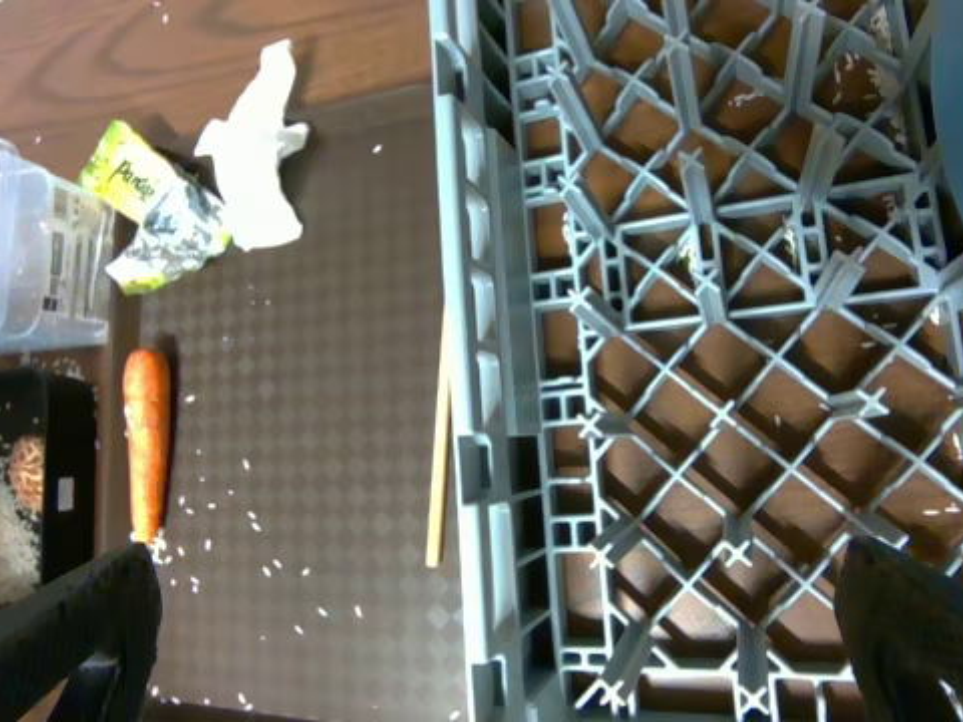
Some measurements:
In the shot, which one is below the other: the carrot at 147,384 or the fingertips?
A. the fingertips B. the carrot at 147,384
A. the fingertips
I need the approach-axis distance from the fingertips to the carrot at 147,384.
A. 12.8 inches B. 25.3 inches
A. 12.8 inches
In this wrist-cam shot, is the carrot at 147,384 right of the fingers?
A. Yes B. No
B. No
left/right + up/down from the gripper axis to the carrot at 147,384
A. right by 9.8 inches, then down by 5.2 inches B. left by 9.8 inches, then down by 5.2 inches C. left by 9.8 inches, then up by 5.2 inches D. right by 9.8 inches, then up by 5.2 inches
B. left by 9.8 inches, then down by 5.2 inches
